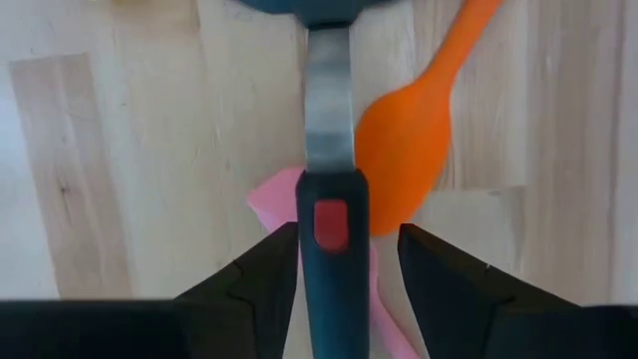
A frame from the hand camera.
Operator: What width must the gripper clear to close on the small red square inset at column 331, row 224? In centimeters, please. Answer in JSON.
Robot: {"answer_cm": 1.2}
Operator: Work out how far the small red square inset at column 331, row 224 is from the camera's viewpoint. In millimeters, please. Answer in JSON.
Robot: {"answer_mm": 113}
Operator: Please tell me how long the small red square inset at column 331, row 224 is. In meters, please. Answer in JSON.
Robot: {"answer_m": 0.019}
